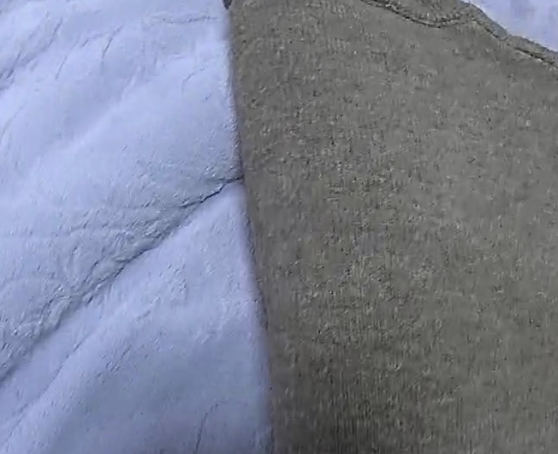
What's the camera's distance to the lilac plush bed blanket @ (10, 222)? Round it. 18 centimetres
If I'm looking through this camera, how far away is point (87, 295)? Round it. 17 centimetres
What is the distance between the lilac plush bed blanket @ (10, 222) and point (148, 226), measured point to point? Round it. 5 centimetres
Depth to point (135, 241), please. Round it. 18 centimetres
